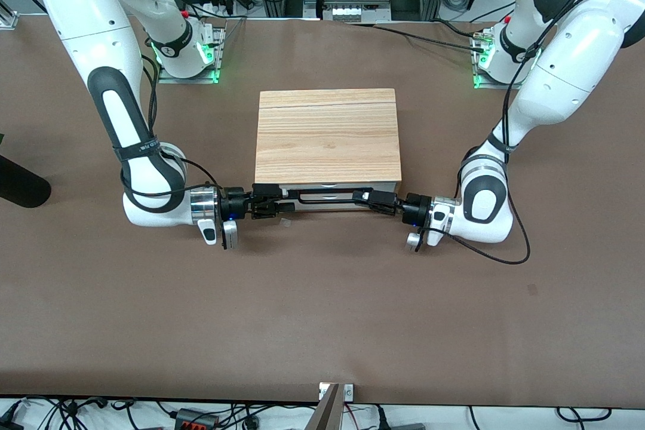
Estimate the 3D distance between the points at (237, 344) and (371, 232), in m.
0.463
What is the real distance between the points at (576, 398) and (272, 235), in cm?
88.4
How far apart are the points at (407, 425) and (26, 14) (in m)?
1.800
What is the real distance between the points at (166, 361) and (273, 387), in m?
0.282
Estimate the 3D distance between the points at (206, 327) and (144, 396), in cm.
21.1
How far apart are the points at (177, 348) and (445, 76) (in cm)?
113.8
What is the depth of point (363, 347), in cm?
100.1
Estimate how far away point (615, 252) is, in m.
1.081
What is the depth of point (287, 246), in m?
1.092
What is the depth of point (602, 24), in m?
0.611
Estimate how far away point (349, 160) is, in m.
0.935
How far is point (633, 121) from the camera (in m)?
1.217
